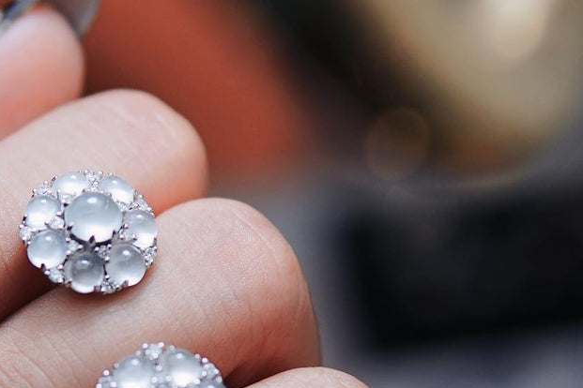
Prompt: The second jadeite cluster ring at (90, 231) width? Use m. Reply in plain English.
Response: 0.015 m wide.

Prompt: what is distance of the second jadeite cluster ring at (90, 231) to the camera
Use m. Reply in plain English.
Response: Depth: 0.145 m.

